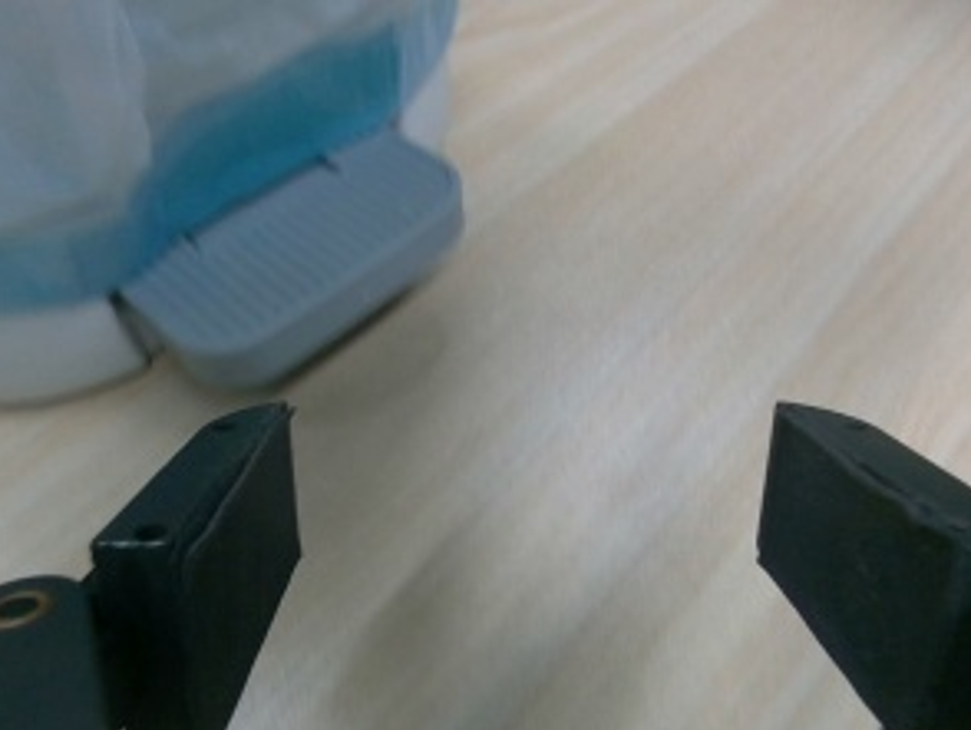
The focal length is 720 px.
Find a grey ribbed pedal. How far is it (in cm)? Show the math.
Pixel: (308, 255)
Edge pixels: (172, 348), (447, 165)
Apparent size = sqrt((447 - 172)^2 + (348 - 165)^2) = 330 px
Real size ≈ 7.0 cm
Distance from the camera = focal length * real size / apparent size = 720 * 7.0 / 330 = 15.3 cm
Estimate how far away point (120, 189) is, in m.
0.12
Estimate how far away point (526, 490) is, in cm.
14.3
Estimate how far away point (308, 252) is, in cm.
14.2
